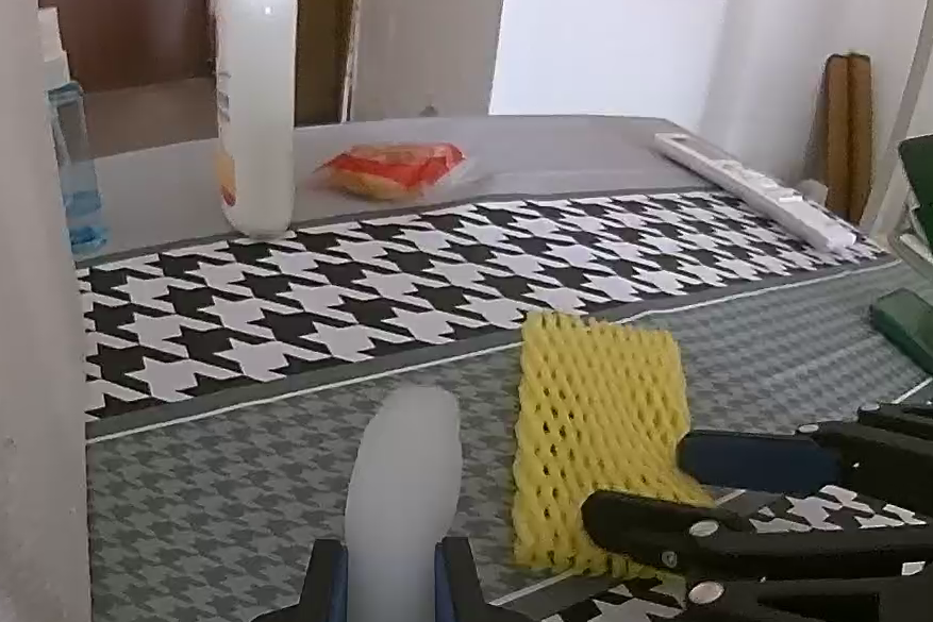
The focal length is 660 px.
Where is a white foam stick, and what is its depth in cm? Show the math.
Position in the image: (403, 491)
Endpoints: (345, 530), (438, 542)
Span in pixels = sqrt((438 - 345)^2 + (542 - 530)^2) = 94 px
Actual span ≈ 1.8 cm
Depth = focal length * actual span / span in pixels = 660 * 1.8 / 94 = 12.6 cm
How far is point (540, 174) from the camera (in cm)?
42.7
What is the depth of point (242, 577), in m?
0.177
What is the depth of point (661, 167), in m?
0.475
